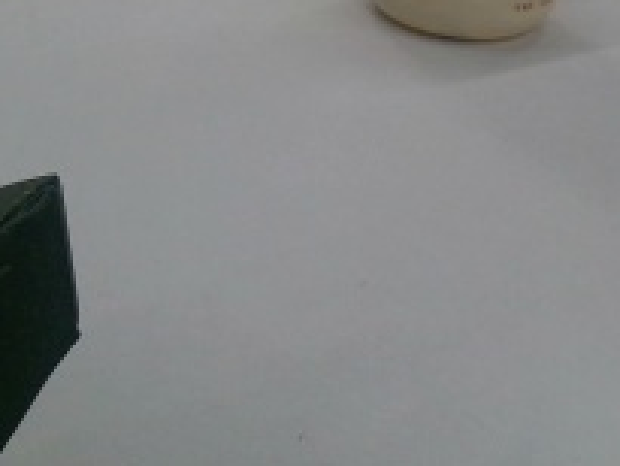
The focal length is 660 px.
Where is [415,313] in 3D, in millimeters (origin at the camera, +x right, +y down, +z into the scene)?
(30, 22, 185)

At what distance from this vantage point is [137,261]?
0.645 ft

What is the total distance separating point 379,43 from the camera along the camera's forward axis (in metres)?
0.32

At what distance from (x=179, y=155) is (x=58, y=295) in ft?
0.51

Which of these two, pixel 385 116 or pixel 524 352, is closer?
pixel 524 352

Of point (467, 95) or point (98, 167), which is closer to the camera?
point (98, 167)

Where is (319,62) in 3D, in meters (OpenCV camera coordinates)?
(0.004, -0.080, 0.303)

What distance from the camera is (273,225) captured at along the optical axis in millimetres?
211

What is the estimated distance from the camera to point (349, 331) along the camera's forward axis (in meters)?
0.18

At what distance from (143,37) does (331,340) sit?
20.5 cm

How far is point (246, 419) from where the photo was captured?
0.16 metres

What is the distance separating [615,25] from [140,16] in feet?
0.85

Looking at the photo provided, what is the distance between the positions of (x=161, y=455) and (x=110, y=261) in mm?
66

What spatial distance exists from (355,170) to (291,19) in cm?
14.1

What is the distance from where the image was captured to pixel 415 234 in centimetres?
21.1

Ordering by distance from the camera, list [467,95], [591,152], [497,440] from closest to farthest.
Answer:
[497,440] < [591,152] < [467,95]

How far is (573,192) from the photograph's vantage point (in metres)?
0.23

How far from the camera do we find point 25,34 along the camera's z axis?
31.0cm

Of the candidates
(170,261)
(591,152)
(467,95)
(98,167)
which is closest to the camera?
(170,261)

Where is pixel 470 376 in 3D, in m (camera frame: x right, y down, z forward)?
(0.041, 0.036, 0.169)

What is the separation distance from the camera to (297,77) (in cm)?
29.2

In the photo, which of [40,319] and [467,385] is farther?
[467,385]

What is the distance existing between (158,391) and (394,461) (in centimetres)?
5.8
